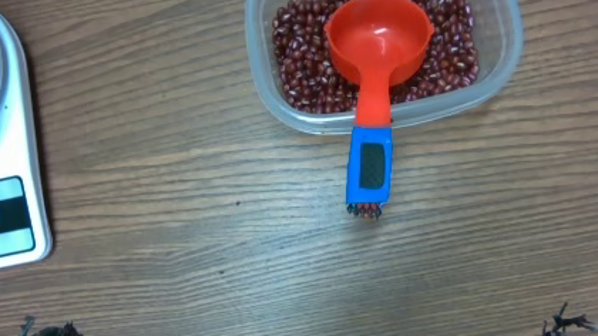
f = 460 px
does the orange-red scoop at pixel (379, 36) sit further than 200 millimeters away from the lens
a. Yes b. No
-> a. Yes
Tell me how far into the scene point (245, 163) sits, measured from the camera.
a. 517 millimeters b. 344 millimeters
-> b. 344 millimeters
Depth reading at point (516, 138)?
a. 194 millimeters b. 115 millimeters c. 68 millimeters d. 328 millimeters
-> d. 328 millimeters
